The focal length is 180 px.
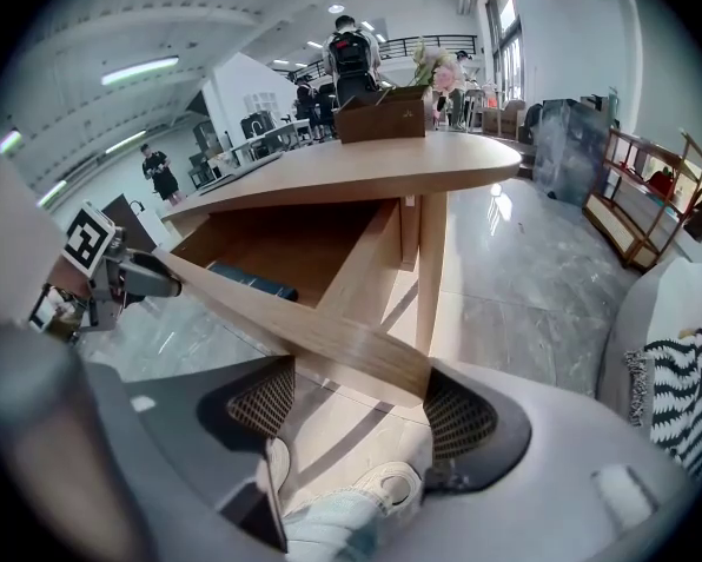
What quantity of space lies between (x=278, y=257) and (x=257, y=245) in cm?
7.0

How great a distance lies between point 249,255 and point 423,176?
0.256m

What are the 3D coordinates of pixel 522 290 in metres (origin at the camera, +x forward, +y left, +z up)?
(0.461, -0.588, -0.040)

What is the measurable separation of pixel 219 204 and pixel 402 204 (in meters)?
0.223

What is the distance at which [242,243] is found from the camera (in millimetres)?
295

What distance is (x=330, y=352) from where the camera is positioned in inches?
3.09

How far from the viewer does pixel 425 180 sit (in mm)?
102

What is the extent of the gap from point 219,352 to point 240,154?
13.240 ft

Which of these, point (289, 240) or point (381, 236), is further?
point (289, 240)

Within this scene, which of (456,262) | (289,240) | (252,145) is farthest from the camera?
(252,145)

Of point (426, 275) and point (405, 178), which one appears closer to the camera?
point (405, 178)

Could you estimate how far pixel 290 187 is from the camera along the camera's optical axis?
0.131 metres

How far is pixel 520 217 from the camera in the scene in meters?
0.731

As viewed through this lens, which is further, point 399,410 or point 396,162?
point 399,410

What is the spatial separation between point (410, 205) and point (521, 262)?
0.740 metres

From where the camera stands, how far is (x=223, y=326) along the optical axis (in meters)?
0.626

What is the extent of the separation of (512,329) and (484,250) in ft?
1.210

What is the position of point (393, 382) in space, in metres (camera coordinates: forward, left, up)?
(0.073, -0.019, -0.046)

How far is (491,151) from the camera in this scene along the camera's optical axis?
0.138m

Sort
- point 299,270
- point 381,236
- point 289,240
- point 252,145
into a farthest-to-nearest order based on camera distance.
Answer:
point 252,145
point 289,240
point 299,270
point 381,236

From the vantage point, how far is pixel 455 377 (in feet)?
0.233

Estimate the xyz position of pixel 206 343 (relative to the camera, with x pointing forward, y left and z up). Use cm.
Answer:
(58.2, 57.3, -25.2)

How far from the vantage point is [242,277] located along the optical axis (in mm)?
172
